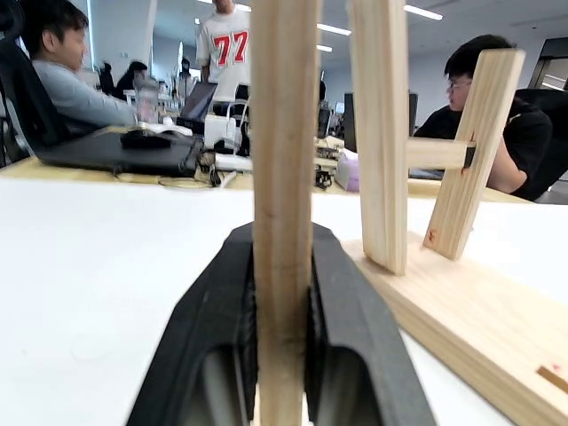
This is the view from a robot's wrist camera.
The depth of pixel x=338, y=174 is 0.702 meters.
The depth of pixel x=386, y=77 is 0.184 meters.
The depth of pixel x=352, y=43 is 0.195 meters.
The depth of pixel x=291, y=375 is 0.068 meters.
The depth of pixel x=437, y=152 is 0.246 meters.
